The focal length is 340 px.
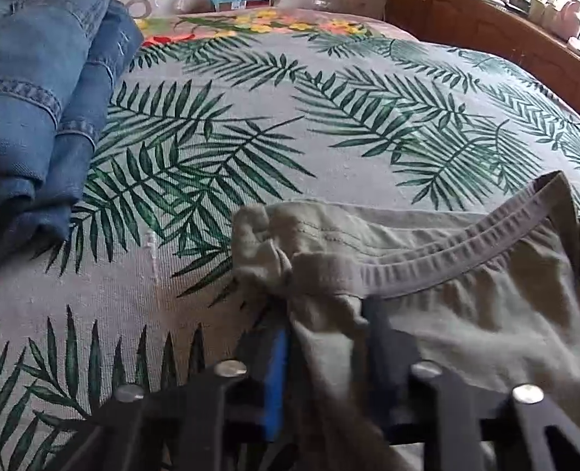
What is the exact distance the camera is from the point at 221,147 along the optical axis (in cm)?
18.6

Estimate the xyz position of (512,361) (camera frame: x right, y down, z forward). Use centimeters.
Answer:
(8.1, 4.9, 10.0)

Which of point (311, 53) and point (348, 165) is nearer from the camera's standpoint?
point (348, 165)

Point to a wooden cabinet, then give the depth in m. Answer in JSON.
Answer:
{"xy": [529, 37], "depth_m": 0.955}

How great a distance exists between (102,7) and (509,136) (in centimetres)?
33.5

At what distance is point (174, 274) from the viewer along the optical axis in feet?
0.44

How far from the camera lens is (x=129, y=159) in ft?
0.58

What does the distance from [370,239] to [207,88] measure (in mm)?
169

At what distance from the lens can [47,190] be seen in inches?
4.85

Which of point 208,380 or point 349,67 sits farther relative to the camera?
point 349,67

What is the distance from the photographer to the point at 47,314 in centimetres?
11.5

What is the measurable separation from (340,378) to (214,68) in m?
0.25

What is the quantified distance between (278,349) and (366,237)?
0.07 metres

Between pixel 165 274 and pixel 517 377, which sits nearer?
pixel 517 377

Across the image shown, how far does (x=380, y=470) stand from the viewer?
0.07 meters

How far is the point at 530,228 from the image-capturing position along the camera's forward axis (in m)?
0.14

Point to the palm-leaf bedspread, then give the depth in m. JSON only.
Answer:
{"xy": [282, 119], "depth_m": 0.208}

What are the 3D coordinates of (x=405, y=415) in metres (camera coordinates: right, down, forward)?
(0.024, 0.040, 0.064)

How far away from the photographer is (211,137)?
191mm
